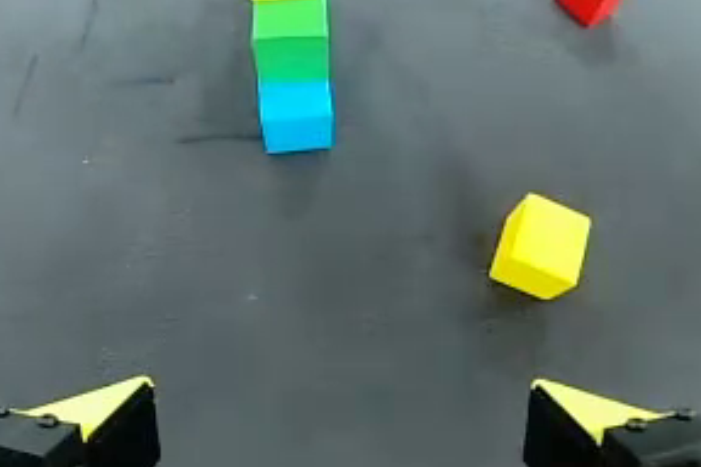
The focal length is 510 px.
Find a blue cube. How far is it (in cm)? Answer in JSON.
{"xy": [293, 105], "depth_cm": 21.3}
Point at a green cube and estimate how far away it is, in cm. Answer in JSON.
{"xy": [285, 25], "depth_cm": 19.2}
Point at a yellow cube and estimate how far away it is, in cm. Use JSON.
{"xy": [541, 251], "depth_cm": 19.2}
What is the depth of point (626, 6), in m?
0.288
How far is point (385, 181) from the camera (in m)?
0.234
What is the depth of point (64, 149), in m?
0.237
